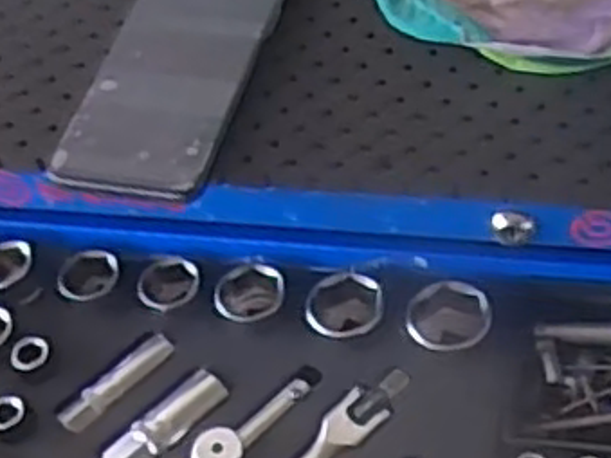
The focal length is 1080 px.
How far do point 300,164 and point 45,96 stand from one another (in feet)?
0.459

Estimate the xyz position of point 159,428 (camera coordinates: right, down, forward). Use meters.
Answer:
(-0.069, 0.095, 0.518)

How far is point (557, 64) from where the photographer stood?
51.6 centimetres

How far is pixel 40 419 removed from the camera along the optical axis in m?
0.528

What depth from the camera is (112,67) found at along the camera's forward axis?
54.7 cm

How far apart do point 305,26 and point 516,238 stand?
0.522 ft

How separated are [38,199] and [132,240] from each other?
5.0cm

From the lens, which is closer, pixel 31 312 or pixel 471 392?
pixel 471 392

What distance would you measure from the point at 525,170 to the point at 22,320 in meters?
0.261

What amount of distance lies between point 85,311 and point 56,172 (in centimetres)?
8.3

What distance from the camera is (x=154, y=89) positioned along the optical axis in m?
0.536

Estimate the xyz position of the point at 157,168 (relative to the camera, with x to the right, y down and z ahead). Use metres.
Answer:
(-0.066, -0.027, 0.503)

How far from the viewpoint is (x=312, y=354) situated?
1.749ft

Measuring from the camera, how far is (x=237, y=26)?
55.5 cm

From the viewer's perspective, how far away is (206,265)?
0.561m

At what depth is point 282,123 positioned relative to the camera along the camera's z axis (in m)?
0.522

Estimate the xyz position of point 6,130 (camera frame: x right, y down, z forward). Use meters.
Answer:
(-0.143, -0.046, 0.544)

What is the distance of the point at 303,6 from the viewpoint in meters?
0.574

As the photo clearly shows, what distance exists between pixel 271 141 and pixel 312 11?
91mm
